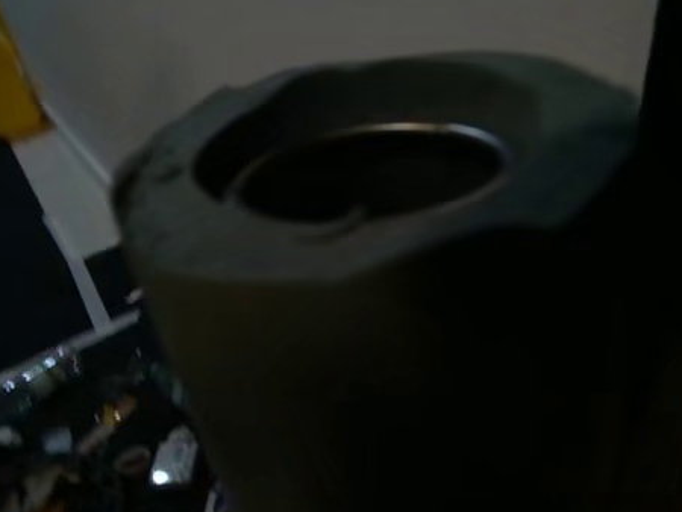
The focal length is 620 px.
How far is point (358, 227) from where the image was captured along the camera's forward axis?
83mm

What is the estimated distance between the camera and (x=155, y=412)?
40.15 inches

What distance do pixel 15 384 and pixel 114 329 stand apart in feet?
0.644

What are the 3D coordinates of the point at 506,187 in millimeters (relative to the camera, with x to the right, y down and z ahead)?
(24, -10, 88)

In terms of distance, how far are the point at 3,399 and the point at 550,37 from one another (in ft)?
3.598

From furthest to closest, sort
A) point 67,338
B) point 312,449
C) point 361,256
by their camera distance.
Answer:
point 67,338, point 312,449, point 361,256

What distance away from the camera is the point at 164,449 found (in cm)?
93.5

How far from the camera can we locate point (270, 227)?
0.092 m

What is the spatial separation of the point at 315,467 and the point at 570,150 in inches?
2.56

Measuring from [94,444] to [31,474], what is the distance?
0.097 metres

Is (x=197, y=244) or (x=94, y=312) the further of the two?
(x=94, y=312)

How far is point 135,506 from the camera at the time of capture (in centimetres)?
88.8

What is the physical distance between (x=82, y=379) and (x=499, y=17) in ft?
3.414

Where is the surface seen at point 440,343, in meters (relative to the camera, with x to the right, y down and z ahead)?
(0.010, 0.009, 0.063)

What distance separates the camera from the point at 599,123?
0.350 feet

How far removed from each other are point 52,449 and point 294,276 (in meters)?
1.058

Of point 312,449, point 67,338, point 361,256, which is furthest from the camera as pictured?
point 67,338

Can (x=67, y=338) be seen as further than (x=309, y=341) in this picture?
Yes

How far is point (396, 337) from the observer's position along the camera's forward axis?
0.206ft

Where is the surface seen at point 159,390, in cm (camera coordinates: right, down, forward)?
(-30.8, 22.8, 105.2)

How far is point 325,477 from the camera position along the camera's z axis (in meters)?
0.089

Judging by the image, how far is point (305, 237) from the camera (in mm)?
87

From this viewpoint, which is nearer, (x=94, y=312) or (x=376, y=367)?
(x=376, y=367)
